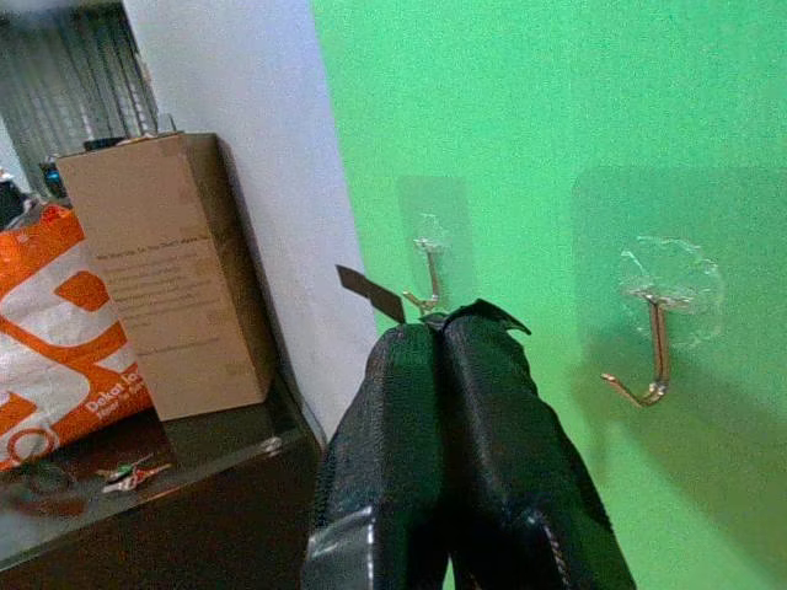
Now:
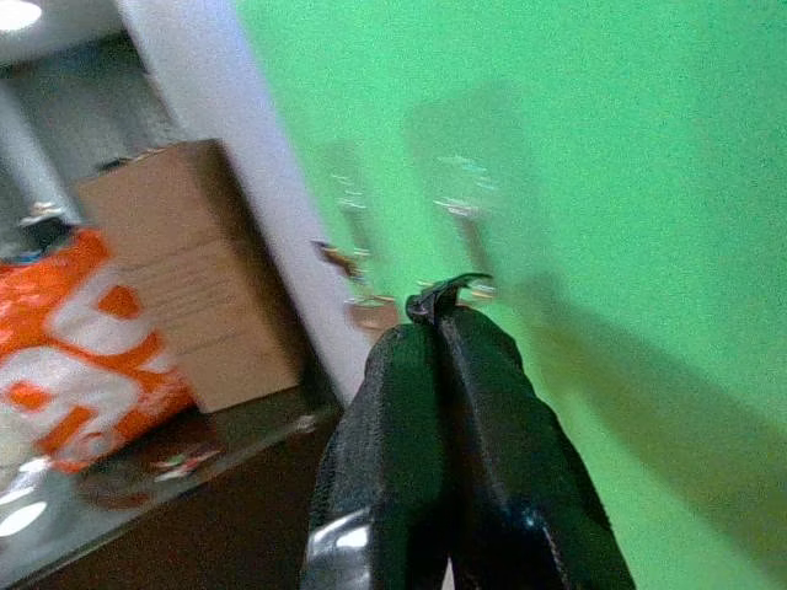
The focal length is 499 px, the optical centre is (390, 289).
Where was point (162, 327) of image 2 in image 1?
[127, 324]
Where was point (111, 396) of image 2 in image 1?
[55, 391]
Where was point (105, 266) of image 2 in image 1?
[71, 249]
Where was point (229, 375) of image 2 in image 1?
[192, 383]
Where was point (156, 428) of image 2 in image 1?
[101, 431]
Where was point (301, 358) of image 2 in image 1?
[271, 374]
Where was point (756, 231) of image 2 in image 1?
out of view
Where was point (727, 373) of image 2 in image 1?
out of view
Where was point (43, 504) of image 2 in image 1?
out of view
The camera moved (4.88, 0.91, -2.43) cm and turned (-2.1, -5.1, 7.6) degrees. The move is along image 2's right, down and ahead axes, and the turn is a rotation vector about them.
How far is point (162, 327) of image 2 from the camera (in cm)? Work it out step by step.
In image 1: (127, 324)
Lens distortion: small
Corrected for the turn = (127, 324) rotated by (2.1, 5.1, -7.6) degrees = (187, 335)
Disparity in x = 187 − 162 = 25 px
Pixels from centre = 187 − 390 = -203 px
Depth = (focal length × move right − pixels from centre × move ahead) / disparity = (499 × 4.88 − (-203) × (-2.43)) / 25 = (2435.12 − 493.29) / 25 = 1941.83 / 25 = 77.7 cm
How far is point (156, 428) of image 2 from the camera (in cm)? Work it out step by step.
In image 1: (101, 431)
Lens distortion: small
Corrected for the turn = (101, 431) rotated by (2.1, 5.1, -7.6) degrees = (179, 438)
Disparity in x = 179 − 156 = 23 px
Pixels from centre = 179 − 390 = -211 px
Depth = (focal length × move right − pixels from centre × move ahead) / disparity = (499 × 4.88 − (-211) × (-2.43)) / 23 = (2435.12 − 512.73) / 23 = 1922.39 / 23 = 83.6 cm
